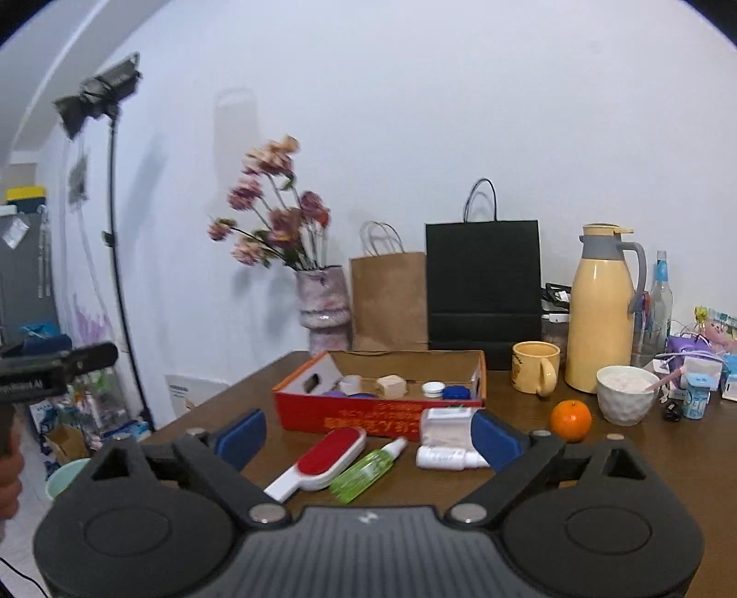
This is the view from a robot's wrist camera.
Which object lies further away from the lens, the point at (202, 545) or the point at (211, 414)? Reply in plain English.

The farther one is the point at (211, 414).

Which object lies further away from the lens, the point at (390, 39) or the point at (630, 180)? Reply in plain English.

The farther one is the point at (390, 39).

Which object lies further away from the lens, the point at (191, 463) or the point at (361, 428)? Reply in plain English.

The farther one is the point at (361, 428).

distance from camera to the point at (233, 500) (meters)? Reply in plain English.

I'd estimate 0.058 m.

